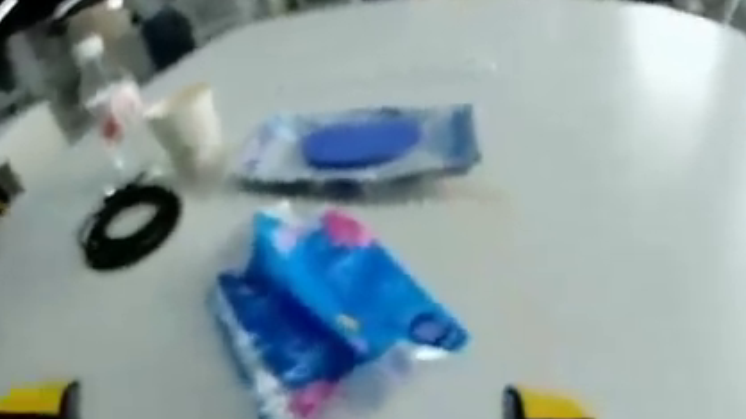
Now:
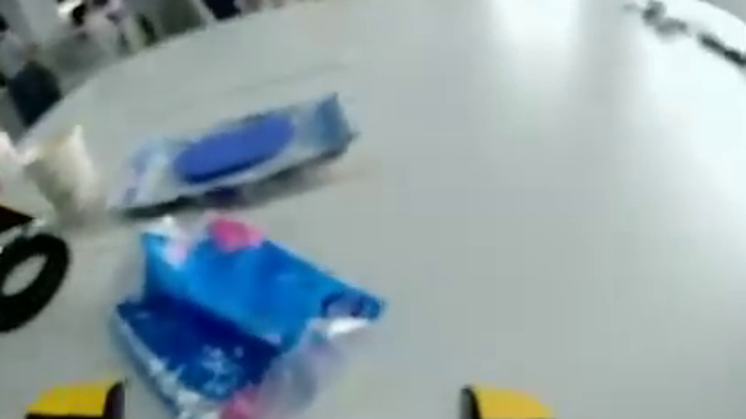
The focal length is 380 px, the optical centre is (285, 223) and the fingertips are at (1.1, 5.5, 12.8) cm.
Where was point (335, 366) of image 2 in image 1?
[407, 385]
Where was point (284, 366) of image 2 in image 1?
[361, 374]
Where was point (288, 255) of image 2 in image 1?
[392, 264]
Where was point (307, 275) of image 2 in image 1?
[406, 289]
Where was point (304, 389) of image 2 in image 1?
[372, 399]
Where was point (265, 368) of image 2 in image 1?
[345, 371]
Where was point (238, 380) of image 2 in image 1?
[314, 375]
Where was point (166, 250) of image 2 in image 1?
[277, 234]
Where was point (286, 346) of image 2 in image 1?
[370, 357]
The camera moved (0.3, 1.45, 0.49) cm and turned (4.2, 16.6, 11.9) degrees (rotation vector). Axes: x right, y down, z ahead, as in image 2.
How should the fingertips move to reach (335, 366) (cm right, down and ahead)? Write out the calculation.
Same point in image 1: (407, 385)
Lens distortion: too large to triangulate
Estimated depth ≈ 16.7 cm
Right of the camera ≈ 2.3 cm
Down from the camera ≈ 6.7 cm
From the fingertips = (right, down, depth) − fingertips = (2.3, 6.7, 16.7) − (1.1, 5.5, 12.8) = (1.2, 1.2, 3.9) cm
Between the fingers? no
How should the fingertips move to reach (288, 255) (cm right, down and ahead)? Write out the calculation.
Same point in image 1: (392, 264)
Lens distortion: small
Without the rotation = (392, 264) rotated by (-4.2, -16.6, -11.9) degrees = (289, 279)
Parallax in y = 279 − 255 = 24 px
Pixels from centre = 279 − 223 = 56 px
Depth = (focal length × move down − pixels from centre × move ahead) / parallax = (380 × 1.45 − 56 × 0.49) / 24 = (551 − 27.44) / 24 = 523.56 / 24 = 21.8 cm
Right of the camera = (x − centre x) × depth / focal length = (288 − 285) × 21.8 / 380 = 0.2 cm
Down from the camera = (y − centre y) × depth / focal length = (255 − 223) × 21.8 / 380 = 1.8 cm
From the fingertips = (right, down, depth) − fingertips = (0.2, 1.8, 21.8) − (1.1, 5.5, 12.8) = (-0.9, -3.7, 9.0) cm
Between the fingers? no
